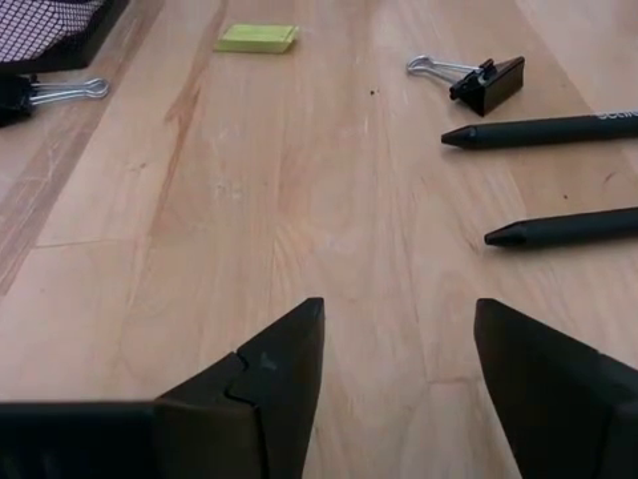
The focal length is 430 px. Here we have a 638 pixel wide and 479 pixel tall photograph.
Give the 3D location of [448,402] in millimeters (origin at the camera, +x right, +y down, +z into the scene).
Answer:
(34, 43, 110)

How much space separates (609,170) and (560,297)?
0.226 ft

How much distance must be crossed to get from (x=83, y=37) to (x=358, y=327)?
0.25 metres

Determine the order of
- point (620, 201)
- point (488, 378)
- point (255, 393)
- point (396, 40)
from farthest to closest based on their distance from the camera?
point (396, 40)
point (620, 201)
point (488, 378)
point (255, 393)

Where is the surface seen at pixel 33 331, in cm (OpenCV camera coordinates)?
(-9.0, 2.9, 14.4)

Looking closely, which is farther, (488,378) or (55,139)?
(55,139)

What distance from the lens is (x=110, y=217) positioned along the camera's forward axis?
0.580ft

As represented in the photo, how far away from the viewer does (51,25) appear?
0.27 meters

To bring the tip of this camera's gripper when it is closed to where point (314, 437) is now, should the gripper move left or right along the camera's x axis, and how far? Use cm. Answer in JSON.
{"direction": "left", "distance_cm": 2.2}

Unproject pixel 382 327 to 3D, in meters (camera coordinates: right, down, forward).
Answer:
(0.019, 0.027, 0.128)

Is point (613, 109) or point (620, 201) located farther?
point (613, 109)

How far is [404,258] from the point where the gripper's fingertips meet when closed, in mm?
40

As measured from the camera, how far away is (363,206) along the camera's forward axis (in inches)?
6.43

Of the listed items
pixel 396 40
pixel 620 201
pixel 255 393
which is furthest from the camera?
pixel 396 40

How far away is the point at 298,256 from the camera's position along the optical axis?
0.497 ft

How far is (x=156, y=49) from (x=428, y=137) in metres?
0.18

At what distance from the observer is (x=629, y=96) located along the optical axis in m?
0.19

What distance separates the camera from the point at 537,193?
0.16 m

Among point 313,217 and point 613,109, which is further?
point 613,109

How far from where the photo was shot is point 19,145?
219mm

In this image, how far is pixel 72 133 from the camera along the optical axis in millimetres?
220

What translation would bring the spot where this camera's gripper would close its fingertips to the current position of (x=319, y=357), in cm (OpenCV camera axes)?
(-2.0, 0.7, -1.2)

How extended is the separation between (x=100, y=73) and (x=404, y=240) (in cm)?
21.2

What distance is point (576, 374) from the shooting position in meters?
0.06

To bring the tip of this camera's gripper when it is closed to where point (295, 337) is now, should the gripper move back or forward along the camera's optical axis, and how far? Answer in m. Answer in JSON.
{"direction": "back", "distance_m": 0.026}

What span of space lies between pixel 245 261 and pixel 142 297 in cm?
3.5

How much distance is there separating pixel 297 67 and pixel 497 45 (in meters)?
0.11
